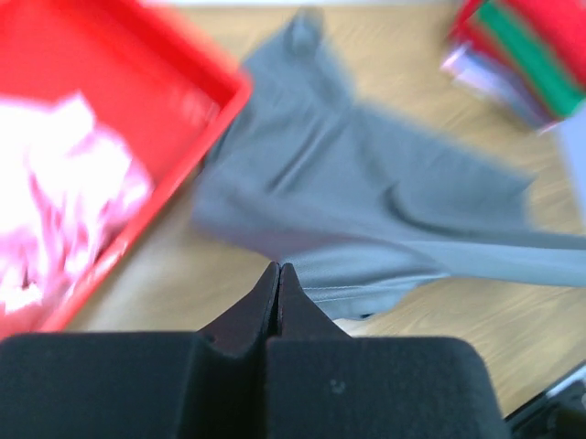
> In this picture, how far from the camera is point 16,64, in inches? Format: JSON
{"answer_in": 14.5}
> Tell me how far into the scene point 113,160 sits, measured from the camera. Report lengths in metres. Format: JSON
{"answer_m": 0.350}
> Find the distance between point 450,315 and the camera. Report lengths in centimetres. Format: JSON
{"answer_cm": 53.7}
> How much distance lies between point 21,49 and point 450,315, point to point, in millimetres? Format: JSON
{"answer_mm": 634}
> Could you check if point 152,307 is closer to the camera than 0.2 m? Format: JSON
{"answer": false}
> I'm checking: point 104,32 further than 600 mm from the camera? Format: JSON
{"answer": false}
